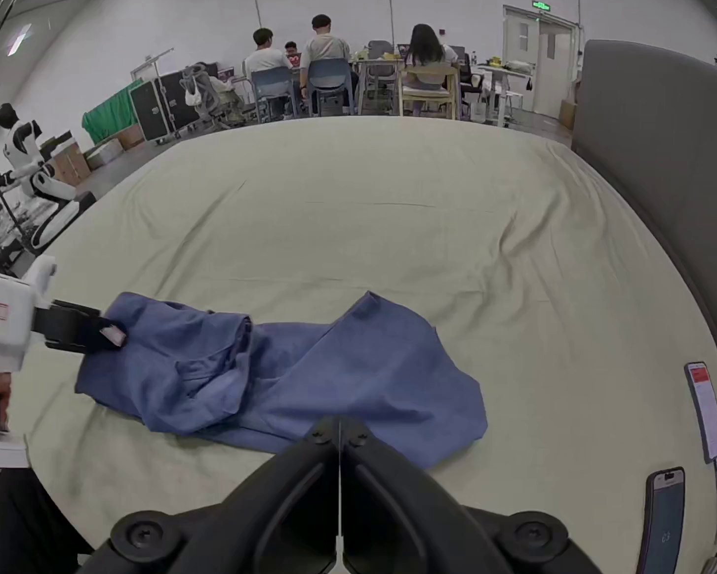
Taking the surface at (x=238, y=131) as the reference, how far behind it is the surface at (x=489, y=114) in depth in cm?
178.2 cm.
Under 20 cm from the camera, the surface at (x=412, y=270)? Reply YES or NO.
NO.
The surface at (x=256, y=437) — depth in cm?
19.5 cm.
